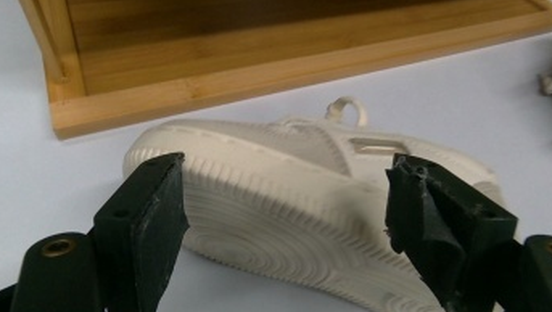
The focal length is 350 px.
Operator: The surface at 264,174 and the surface at 163,230: which of them is farther from the lens?
Robot: the surface at 264,174
Operator: i need the depth for the surface at 15,200
I need it in mm.
Robot: 164 millimetres
Operator: Out of the surface at 276,283 and the cream shoe at pixel 301,209, which is closer in?
Robot: the cream shoe at pixel 301,209
